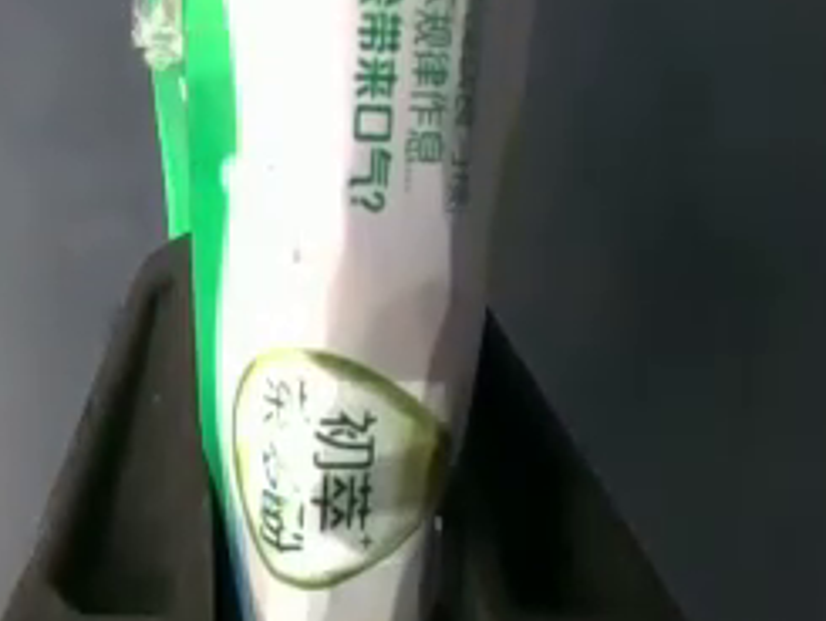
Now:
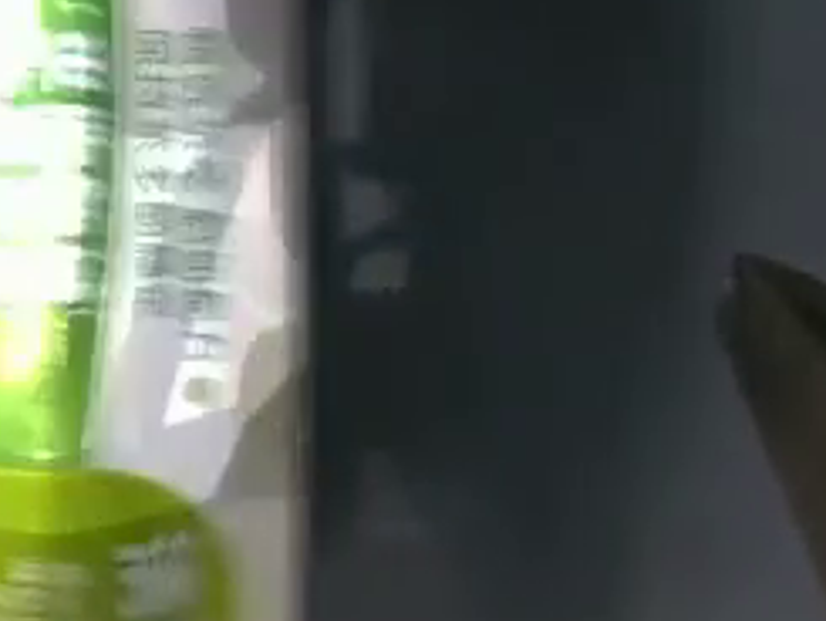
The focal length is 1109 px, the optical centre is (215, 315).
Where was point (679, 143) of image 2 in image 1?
[770, 396]
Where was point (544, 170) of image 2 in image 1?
[665, 413]
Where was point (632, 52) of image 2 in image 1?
[731, 327]
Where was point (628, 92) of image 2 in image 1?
[729, 357]
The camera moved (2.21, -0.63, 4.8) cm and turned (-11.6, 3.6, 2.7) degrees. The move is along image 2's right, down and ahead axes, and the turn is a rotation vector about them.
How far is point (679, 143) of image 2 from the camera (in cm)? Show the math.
Same point in image 1: (770, 396)
Lens distortion: small
With the camera's turn undone = (770, 396) rotated by (11.6, -3.6, -2.7) degrees = (687, 147)
Shift in x = 687 − 679 = 8 px, too small to triangulate
Depth ≈ 14.6 cm
